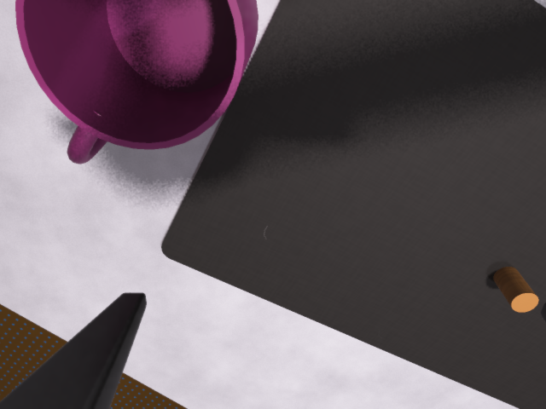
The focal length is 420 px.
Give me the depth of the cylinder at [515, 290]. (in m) About 0.291 m from the camera.
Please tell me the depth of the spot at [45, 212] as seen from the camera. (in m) Close to 0.303 m.
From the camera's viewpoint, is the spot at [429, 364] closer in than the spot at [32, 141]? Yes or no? no
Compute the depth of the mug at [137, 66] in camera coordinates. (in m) 0.247 m, roughly.
